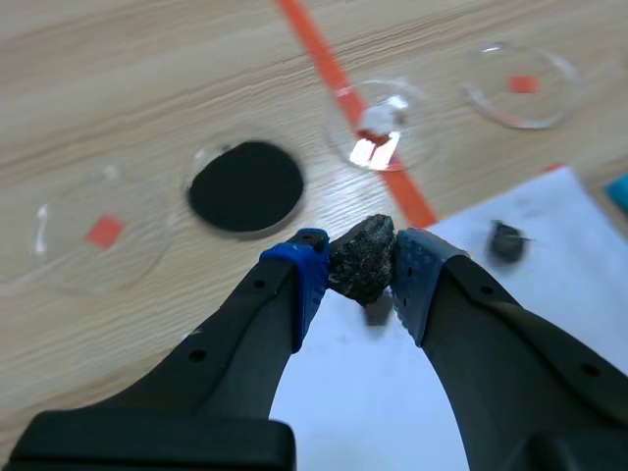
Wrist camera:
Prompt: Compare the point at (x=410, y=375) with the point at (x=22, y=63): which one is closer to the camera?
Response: the point at (x=410, y=375)

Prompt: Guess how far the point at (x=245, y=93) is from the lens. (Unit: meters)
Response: 0.312 m

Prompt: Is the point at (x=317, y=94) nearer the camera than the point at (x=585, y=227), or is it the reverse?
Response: the point at (x=585, y=227)

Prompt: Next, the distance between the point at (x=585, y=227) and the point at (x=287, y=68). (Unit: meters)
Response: 0.261 m

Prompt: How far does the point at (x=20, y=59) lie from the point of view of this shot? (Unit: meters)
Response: 0.323 m

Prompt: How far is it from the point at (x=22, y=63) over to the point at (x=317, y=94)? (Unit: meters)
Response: 0.250 m

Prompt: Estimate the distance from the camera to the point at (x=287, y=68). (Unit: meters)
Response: 0.324 m

